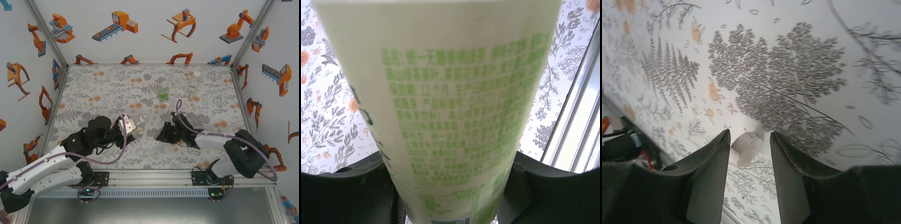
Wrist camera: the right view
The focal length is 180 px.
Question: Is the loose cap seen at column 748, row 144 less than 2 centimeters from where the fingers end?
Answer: yes

